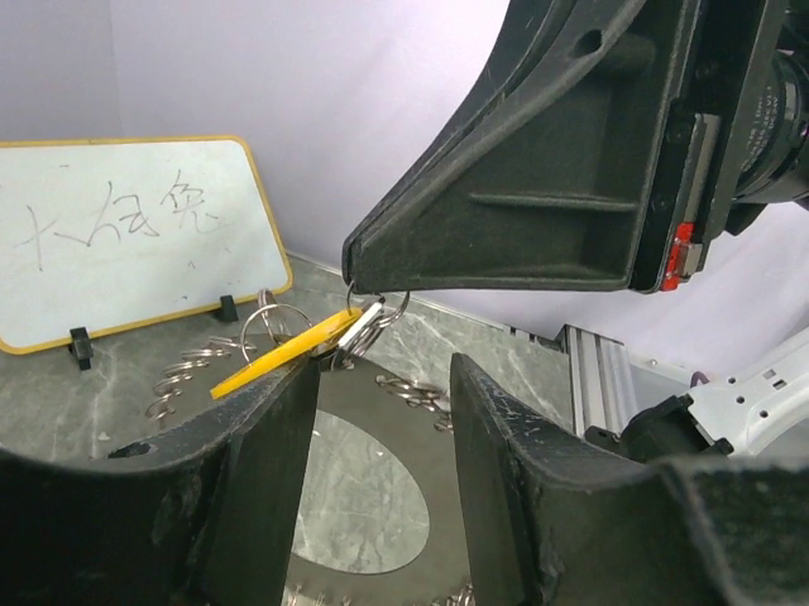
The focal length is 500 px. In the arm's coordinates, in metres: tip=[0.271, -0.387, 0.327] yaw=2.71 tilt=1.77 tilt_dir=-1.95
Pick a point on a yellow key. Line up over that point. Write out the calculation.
Yellow key: pixel (333, 327)
Where the gripper would land: (407, 368)
Gap right in the image ≈ -0.025 m
Gap up in the image ≈ -0.004 m
Image right, in the arm's axes = (cos(yaw), sin(yaw)) = (cos(2.71), sin(2.71)) = (-0.908, 0.418)
Image up, in the arm's axes = (-sin(yaw), cos(yaw)) = (-0.418, -0.908)
Move = gap right × image right + gap up × image up = -0.025 × (-0.908, 0.418) + (-0.004) × (-0.418, -0.908) = (0.024, -0.007) m
Target = tip + move = (0.271, -0.387) + (0.024, -0.007) = (0.295, -0.394) m
Length of the move = √(0.024² + (-0.007)²) = 0.025 m
Lined up already (within 0.02 m)? 0.025 ≥ 0.02, so no
